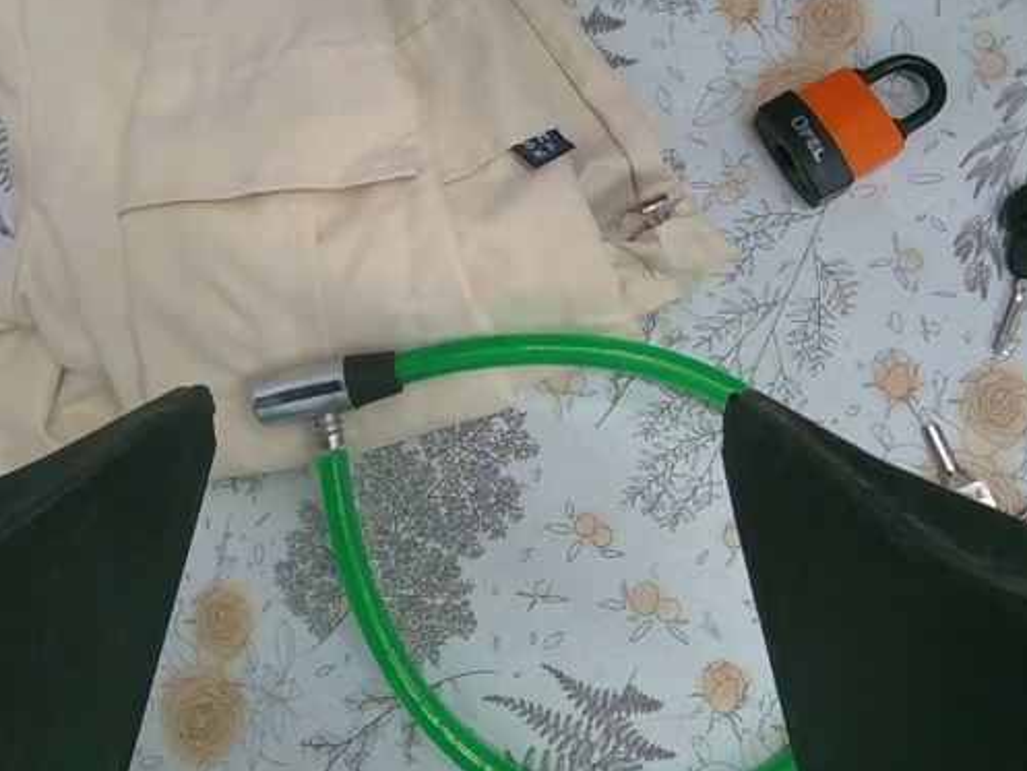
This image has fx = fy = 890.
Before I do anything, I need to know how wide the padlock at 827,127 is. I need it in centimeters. Around 4.1 centimeters across.
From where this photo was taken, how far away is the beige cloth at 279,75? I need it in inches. I'd say 14.1 inches.
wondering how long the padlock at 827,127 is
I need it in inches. Probably 3.0 inches.
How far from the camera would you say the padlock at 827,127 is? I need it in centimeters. 34.6 centimeters or so.
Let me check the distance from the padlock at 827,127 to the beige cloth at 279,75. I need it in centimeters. About 21.8 centimeters, straight-line.
